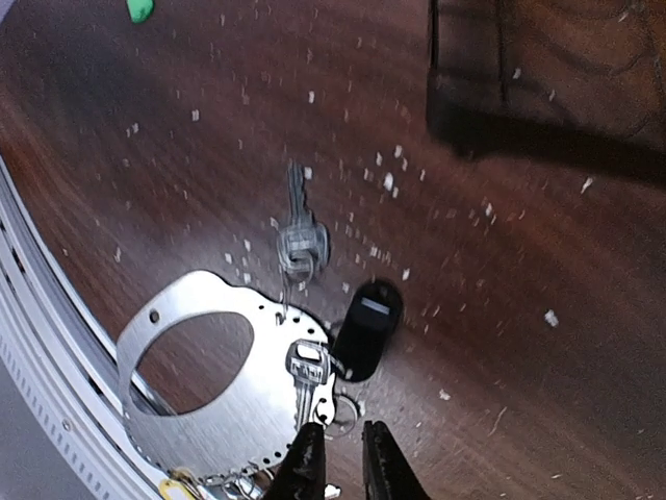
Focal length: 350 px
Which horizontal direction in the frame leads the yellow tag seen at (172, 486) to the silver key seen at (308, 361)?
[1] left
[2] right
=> 2
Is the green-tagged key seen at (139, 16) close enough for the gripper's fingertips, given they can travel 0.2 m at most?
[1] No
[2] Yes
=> 1
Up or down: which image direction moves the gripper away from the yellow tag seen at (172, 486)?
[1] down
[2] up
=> 2
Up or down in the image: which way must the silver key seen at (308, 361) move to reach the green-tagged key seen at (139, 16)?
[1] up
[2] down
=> 1
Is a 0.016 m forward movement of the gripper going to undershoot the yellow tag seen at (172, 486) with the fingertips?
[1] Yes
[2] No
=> 1
